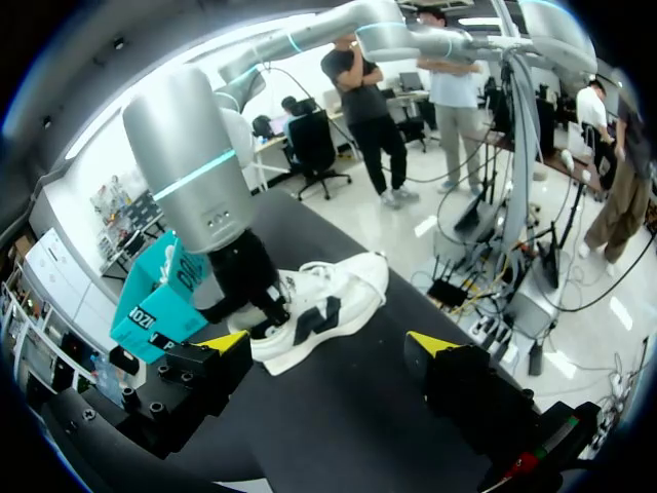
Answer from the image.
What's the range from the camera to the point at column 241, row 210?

0.6 ft

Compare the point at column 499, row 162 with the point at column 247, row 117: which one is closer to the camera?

the point at column 499, row 162

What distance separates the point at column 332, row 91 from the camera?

9.1 ft

